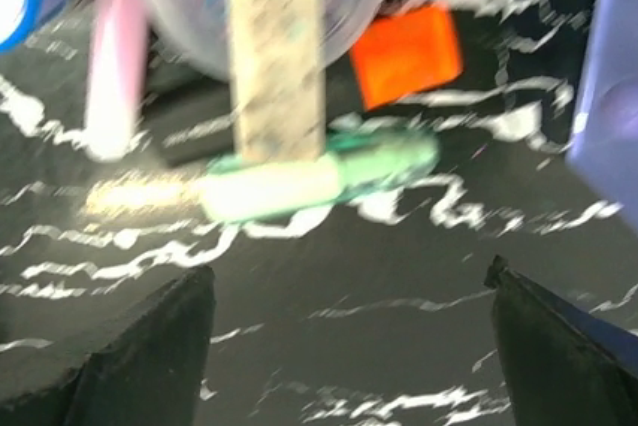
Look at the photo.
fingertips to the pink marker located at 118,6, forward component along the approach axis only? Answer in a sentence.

Depth-wise, along the approach, the pink marker located at 118,6 lies in front of the fingers by 6.7 centimeters.

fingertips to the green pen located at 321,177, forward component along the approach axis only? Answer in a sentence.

Depth-wise, along the approach, the green pen located at 321,177 lies in front of the fingers by 6.0 centimeters.

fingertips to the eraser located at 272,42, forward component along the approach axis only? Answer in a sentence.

Depth-wise, along the approach, the eraser located at 272,42 lies in front of the fingers by 3.2 centimeters.

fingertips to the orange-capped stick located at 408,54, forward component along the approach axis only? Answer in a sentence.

Depth-wise, along the approach, the orange-capped stick located at 408,54 lies in front of the fingers by 7.8 centimeters.

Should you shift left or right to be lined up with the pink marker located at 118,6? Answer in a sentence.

For alignment with the pink marker located at 118,6, the direction of travel is left.

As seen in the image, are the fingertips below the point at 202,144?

Yes.

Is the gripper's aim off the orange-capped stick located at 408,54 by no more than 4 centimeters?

Yes

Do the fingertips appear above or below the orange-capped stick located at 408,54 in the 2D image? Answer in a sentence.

In the 2D image, the fingertips are below the orange-capped stick located at 408,54.

